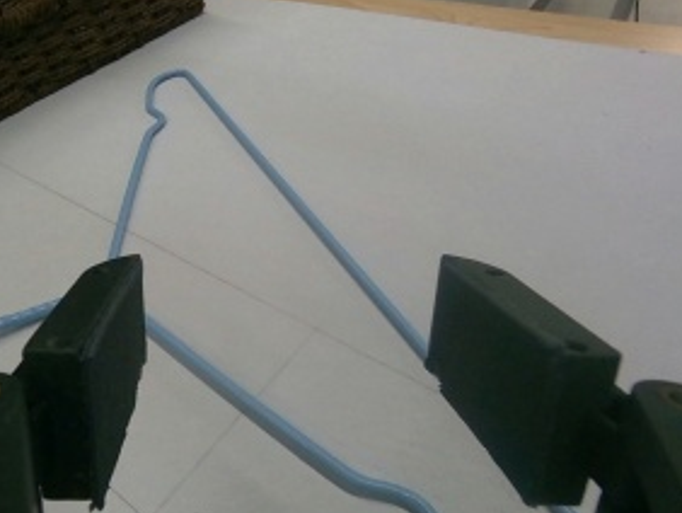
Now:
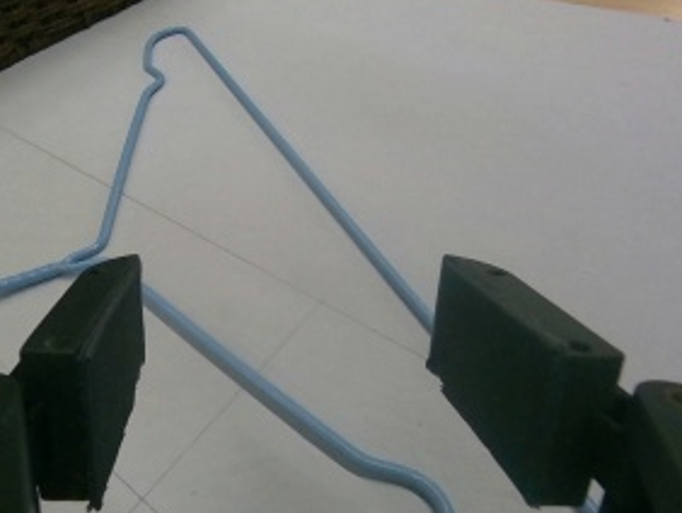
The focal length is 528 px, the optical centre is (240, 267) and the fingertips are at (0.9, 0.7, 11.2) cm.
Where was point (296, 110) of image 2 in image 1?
[291, 146]
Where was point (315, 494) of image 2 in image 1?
out of view
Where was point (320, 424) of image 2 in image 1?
[316, 446]
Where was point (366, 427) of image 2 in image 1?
[360, 448]
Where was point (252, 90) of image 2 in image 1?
[249, 128]
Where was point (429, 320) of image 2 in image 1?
[421, 344]
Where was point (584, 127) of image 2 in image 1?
[568, 155]
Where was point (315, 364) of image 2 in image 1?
[311, 389]
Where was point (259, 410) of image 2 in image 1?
[257, 433]
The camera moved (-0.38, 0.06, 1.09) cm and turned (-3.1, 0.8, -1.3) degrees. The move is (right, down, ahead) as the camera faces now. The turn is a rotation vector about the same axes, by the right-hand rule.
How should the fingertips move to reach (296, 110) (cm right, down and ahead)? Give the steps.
Match in image 1: (291, 146)
Lens distortion: small, but the point shifts too little to triangulate reliably
Estimated depth ≈ 28.8 cm
Right of the camera = (x − centre x) × depth ÷ focal length = (296 − 240) × 28.8 ÷ 528 = 3.1 cm
Down from the camera = (y − centre y) × depth ÷ focal length = (110 − 267) × 28.8 ÷ 528 = -8.6 cm
Offset = (right, down, depth) − fingertips = (3.1, -8.6, 28.8) − (0.9, 0.7, 11.2) = (2.2, -9.3, 17.6) cm
Would closing now pinch that exact spot? no
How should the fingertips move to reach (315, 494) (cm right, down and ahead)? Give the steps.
Match in image 1: out of view, so can't triangulate
Estimated depth ≈ 15.2 cm
Right of the camera = (x − centre x) × depth ÷ focal length = (315 − 240) × 15.2 ÷ 528 = 2.2 cm
Down from the camera = (y − centre y) × depth ÷ focal length = (494 − 267) × 15.2 ÷ 528 = 6.5 cm
Offset = (right, down, depth) − fingertips = (2.2, 6.5, 15.2) − (0.9, 0.7, 11.2) = (1.3, 5.8, 4.0) cm
Would closing now pinch that exact spot? no
